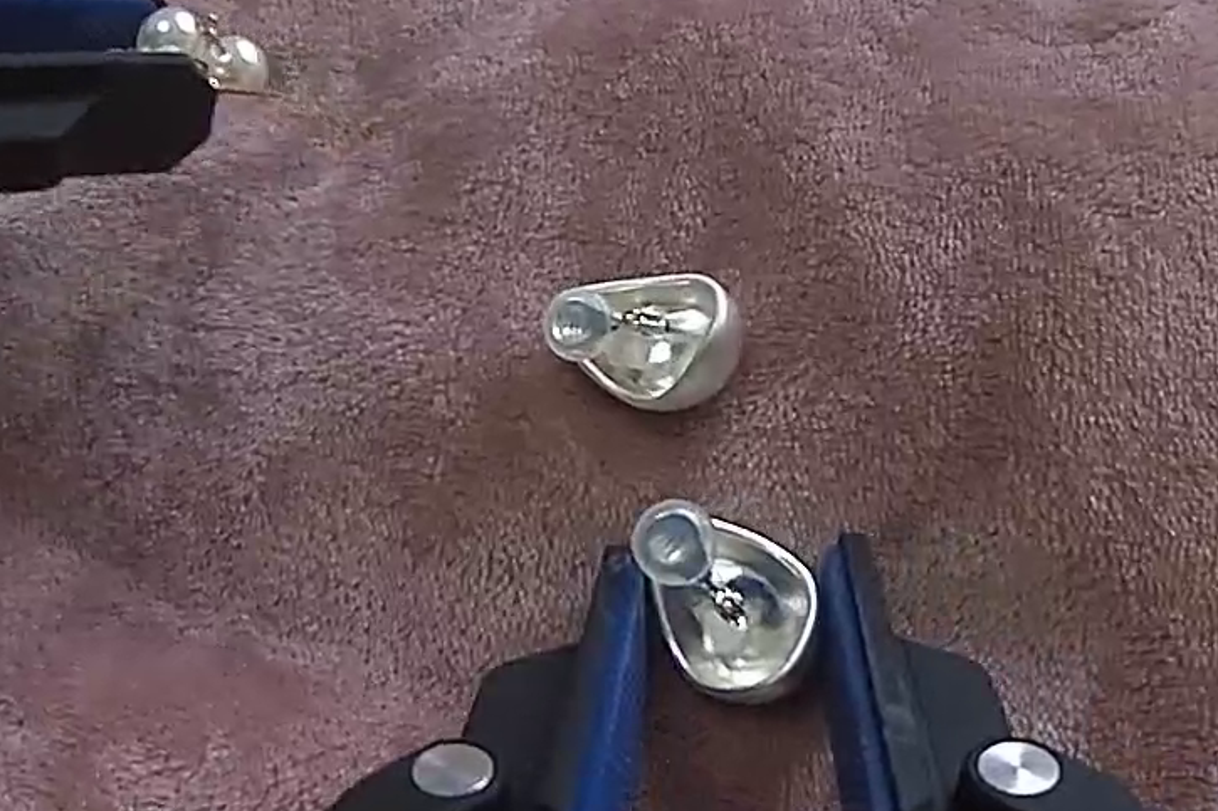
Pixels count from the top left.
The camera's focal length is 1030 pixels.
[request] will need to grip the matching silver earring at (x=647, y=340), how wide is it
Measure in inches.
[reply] 1.0
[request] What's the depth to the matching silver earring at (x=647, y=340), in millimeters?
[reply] 132
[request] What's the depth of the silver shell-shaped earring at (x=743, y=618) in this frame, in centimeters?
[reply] 11.4
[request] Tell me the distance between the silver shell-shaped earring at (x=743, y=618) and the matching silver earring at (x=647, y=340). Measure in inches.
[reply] 1.5
